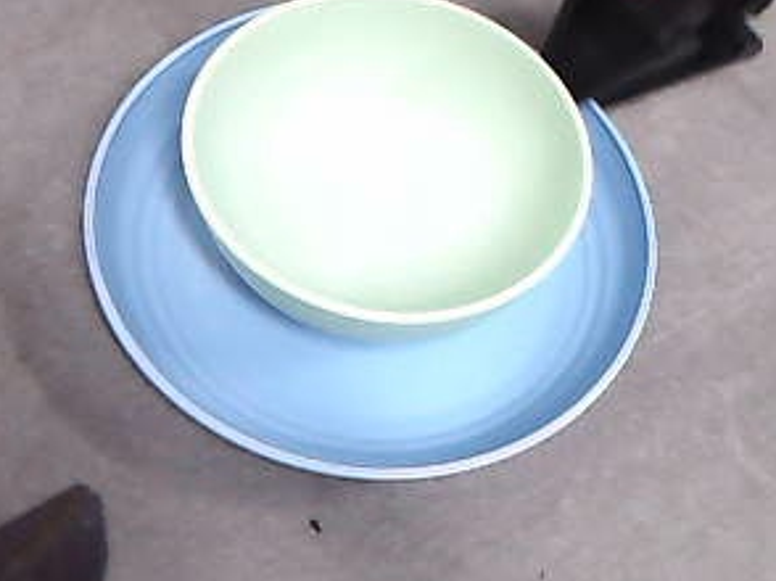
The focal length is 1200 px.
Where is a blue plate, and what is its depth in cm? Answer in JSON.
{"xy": [447, 402], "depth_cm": 41.3}
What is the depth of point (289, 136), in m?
0.44
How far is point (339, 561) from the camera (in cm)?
38.2
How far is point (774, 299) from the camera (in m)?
0.47
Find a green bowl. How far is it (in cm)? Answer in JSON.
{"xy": [389, 157], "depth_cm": 46.1}
